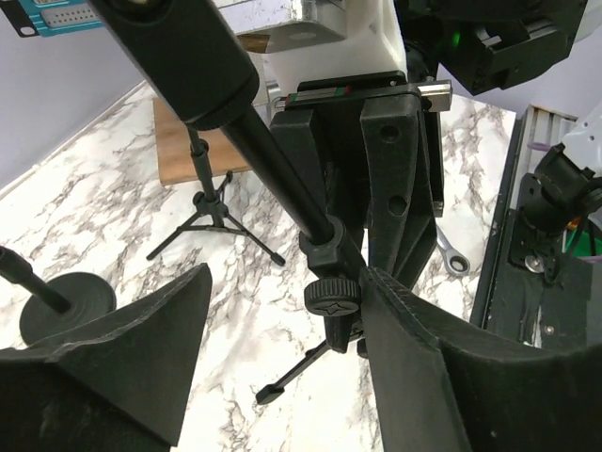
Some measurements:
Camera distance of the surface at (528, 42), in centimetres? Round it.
~21cm.
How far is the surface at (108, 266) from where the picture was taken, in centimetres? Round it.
~51cm.
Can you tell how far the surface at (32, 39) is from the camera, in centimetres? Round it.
~55cm.
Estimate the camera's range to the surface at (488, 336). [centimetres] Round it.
~8cm.
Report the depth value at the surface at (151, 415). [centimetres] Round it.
~9cm.
